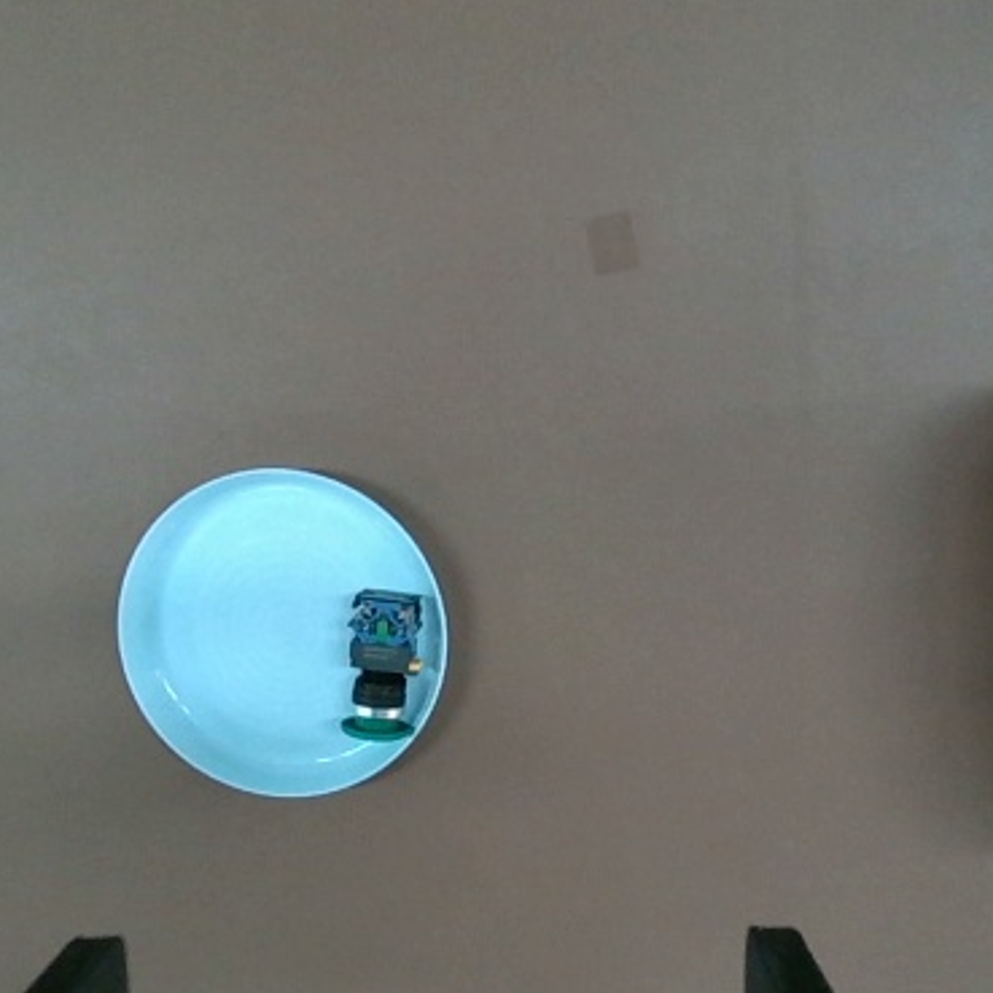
<question>Judging by the image, how wide do you think the light blue plate at (289, 633) is? [cm] Reply in plain English.</question>
<answer>18.5 cm</answer>
